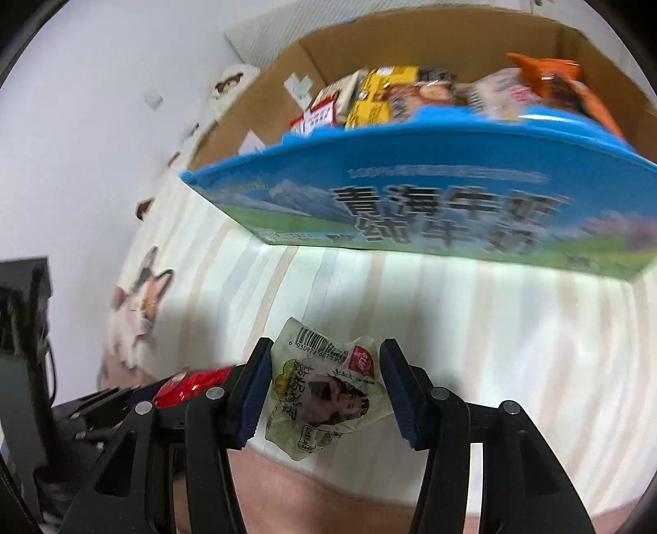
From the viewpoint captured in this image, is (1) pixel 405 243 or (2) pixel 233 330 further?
(2) pixel 233 330

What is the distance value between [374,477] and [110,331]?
40.9 centimetres

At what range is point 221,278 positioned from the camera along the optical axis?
202 millimetres

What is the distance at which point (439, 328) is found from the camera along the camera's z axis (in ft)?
0.424

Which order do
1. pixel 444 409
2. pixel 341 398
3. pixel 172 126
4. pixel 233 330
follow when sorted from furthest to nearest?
pixel 172 126 > pixel 233 330 > pixel 341 398 > pixel 444 409

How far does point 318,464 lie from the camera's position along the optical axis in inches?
5.10

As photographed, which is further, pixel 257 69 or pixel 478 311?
pixel 257 69

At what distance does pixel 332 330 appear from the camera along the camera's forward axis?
0.152 m

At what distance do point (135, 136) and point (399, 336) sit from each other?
3.637 ft

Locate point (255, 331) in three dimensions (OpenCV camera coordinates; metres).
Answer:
(-0.049, 0.037, 0.174)

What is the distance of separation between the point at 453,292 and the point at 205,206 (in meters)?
0.248

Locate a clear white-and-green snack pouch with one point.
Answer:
(325, 390)

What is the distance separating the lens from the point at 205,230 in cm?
23.0

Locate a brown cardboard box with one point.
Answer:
(411,45)

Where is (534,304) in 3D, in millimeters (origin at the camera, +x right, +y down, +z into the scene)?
(118, 14, 106)

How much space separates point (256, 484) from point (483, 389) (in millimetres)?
171

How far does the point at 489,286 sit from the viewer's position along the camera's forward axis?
12.3 centimetres

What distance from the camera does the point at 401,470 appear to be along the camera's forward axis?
4.35 inches

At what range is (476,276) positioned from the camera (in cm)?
12.8
